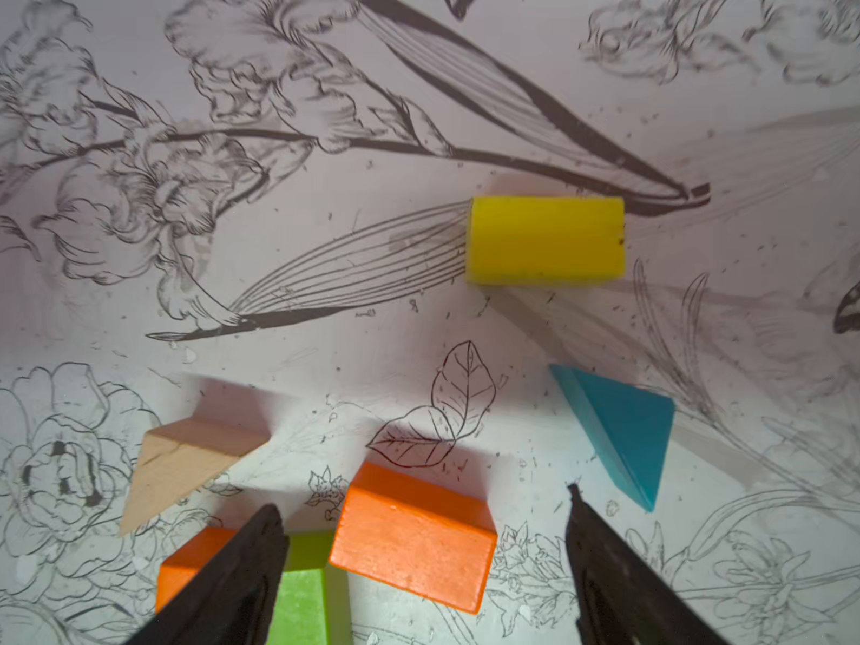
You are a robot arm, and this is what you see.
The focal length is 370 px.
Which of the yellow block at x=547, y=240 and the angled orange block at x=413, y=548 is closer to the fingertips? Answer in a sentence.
Of the angled orange block at x=413, y=548 and the yellow block at x=547, y=240, the one closer to the gripper's fingertips is the angled orange block.
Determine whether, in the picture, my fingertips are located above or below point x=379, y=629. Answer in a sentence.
In the picture, the fingertips are above point x=379, y=629.
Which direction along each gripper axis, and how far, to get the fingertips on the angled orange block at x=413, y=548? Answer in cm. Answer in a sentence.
In the end effector's own frame, reaching the angled orange block at x=413, y=548 takes a move of 0.4 centimeters left, 4.7 centimeters down and 2.5 centimeters forward.
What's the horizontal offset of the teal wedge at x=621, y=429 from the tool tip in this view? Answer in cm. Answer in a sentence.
Taken left-right from the claw, the teal wedge at x=621, y=429 is located 7.5 centimeters right.
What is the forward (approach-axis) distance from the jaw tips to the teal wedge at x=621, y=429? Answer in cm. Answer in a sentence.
In the pointing direction, the distance still to close between the jaws and the teal wedge at x=621, y=429 is 4.5 centimeters.
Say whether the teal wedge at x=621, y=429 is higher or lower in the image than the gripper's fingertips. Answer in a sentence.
In the image, the teal wedge at x=621, y=429 appears higher than the gripper's fingertips.
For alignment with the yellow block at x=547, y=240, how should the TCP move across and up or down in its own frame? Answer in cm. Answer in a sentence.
To center the yellow block at x=547, y=240 on the tool axis, the gripper moves 4.9 centimeters right and 4.9 centimeters up.
